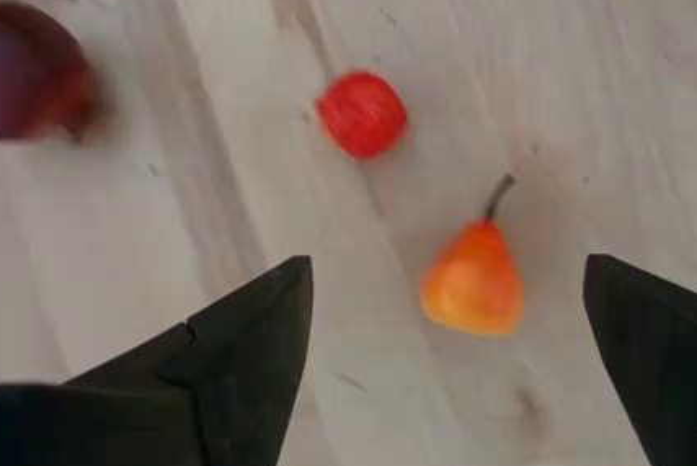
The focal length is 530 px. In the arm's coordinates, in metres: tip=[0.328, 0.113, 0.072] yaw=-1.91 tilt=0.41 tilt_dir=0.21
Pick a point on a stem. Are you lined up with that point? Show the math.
Stem: at (508, 182)
Going straight down, the gripper lands at: (470, 243)
Gap right in the picture: about 0.011 m
Gap up in the picture: about 0.019 m
Picture right, in the arm's axes = (cos(yaw), sin(yaw)) = (cos(-1.91), sin(-1.91)) = (-0.333, -0.943)
Picture up, in the arm's axes = (-sin(yaw), cos(yaw)) = (0.943, -0.333)
Move = gap right * picture right + gap up * picture up = 0.011 * (-0.333, -0.943) + 0.019 * (0.943, -0.333) = (0.014, -0.017) m
Goal = tip + move = (0.328, 0.113) + (0.014, -0.017) = (0.342, 0.096) m
Distance to move = sqrt(0.014^2 + (-0.017)^2) = 0.022 m
Lined up (within 0.02 m)? 0.022 >= 0.02, so no
